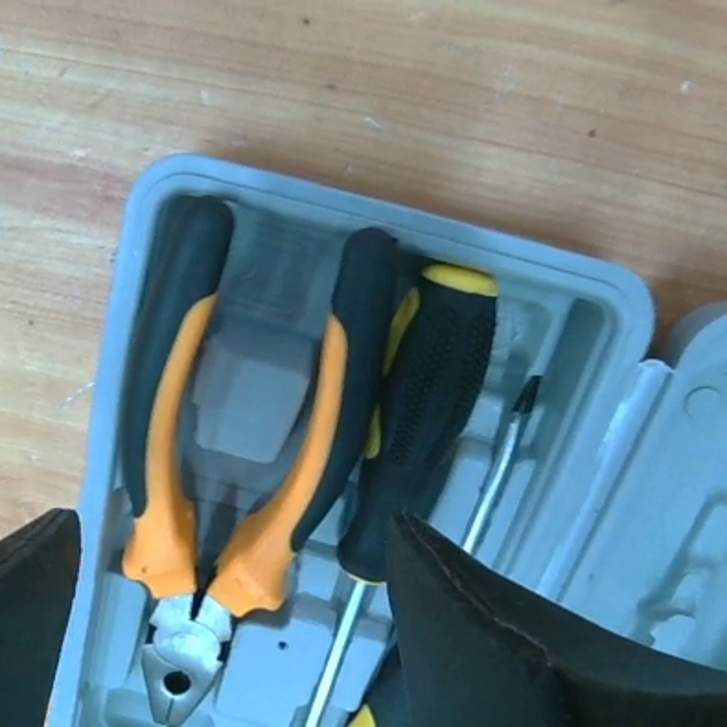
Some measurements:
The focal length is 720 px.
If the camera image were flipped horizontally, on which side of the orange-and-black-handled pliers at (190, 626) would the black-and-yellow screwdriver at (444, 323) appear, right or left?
Left.

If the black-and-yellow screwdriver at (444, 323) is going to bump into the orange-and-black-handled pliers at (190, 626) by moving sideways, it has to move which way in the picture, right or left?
Left.

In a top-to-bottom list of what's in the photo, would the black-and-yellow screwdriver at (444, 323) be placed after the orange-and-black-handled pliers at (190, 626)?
No.

